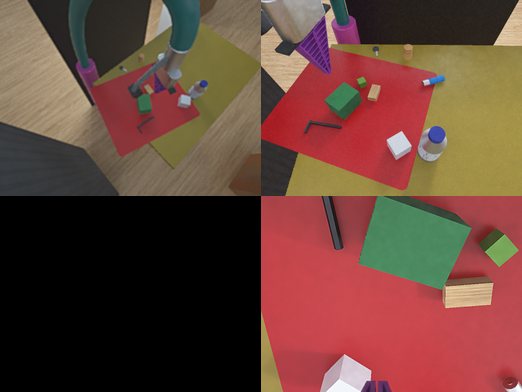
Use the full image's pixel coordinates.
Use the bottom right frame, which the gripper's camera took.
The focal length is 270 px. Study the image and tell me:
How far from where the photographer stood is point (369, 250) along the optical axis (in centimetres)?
20.5

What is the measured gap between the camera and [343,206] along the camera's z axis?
0.241m

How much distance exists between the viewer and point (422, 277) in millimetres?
216

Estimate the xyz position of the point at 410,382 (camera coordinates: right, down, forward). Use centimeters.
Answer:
(2.3, 11.0, 33.7)

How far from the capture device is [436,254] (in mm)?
208

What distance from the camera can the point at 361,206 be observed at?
9.48 inches

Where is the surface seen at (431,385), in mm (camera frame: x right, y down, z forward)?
(50, 116, 340)

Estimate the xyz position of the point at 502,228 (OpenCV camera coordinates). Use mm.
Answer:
(100, -59, 251)

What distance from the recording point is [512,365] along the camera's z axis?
32.7 cm

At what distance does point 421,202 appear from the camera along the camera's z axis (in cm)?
23.0

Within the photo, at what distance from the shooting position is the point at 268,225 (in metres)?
0.247

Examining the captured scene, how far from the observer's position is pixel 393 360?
0.320 m
